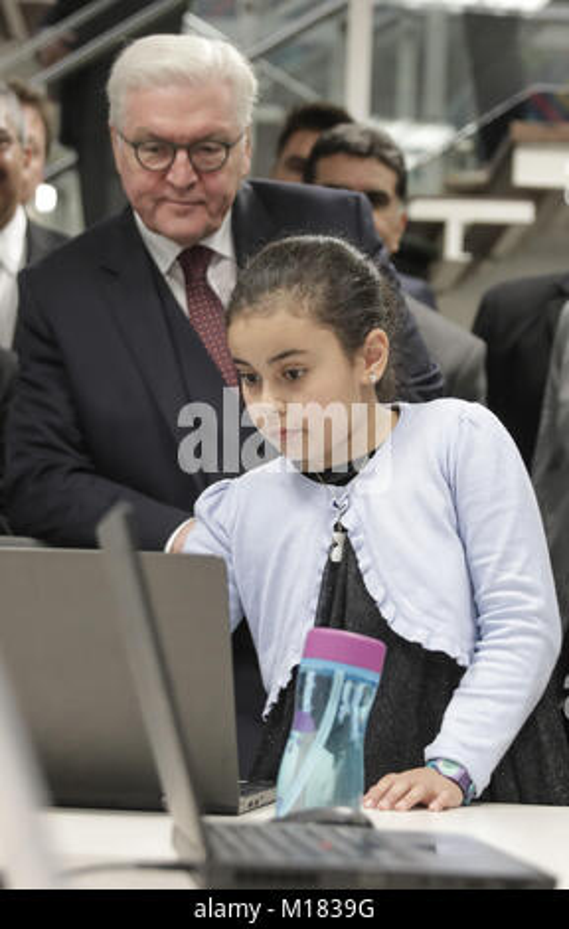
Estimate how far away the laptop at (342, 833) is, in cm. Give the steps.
Endpoints: (112, 509), (554, 888)
Physical size ≈ 42.1 cm
Apparent size = √((554 - 112)² + (888 - 509)²) = 582 px
Focal length ≈ 3210 px
Depth = focal length · physical size / apparent size = 3210 · 42.1 / 582 = 232.2 cm
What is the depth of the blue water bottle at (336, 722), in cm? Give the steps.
Endpoints: (343, 630), (315, 811)
Physical size ≈ 17.0 cm
Apparent size = √((343 - 315)² + (811 - 630)²) = 183 px
Depth = focal length · physical size / apparent size = 3210 · 17.0 / 183 = 298.2 cm
